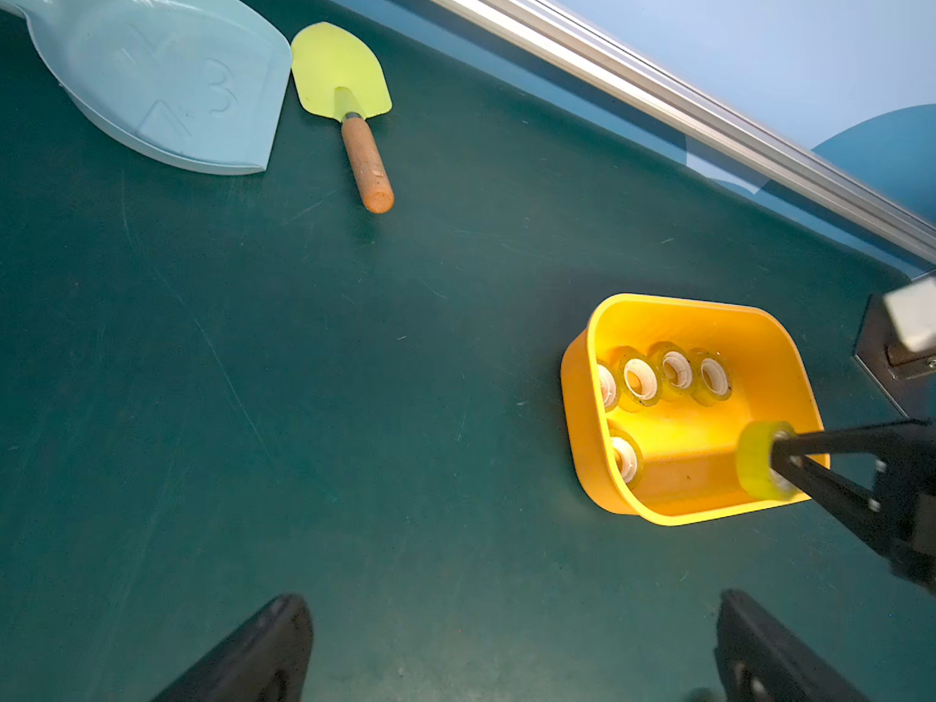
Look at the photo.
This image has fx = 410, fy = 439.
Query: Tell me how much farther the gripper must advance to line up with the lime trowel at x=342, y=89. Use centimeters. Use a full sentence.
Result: Along the gripper's pointing direction, the lime trowel at x=342, y=89 lies ahead of the fingertips by 33.1 cm.
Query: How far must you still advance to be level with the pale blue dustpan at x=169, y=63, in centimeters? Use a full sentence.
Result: Ignoring sideways offset, the pale blue dustpan at x=169, y=63 is ahead of the fingertips along the gripper's pointing direction by 28.4 cm.
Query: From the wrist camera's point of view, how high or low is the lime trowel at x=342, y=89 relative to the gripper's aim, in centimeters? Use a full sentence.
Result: To line the gripper up with the lime trowel at x=342, y=89 in its own frame, it must move 11.7 cm up.
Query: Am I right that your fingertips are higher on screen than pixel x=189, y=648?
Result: Yes.
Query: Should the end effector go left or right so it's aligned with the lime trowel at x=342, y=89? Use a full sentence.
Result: With the gripper as reference, the lime trowel at x=342, y=89 sits to the left.
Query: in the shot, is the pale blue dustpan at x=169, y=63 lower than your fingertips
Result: No.
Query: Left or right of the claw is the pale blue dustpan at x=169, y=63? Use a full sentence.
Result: To bring the tool in line with the pale blue dustpan at x=169, y=63, nudge it left.
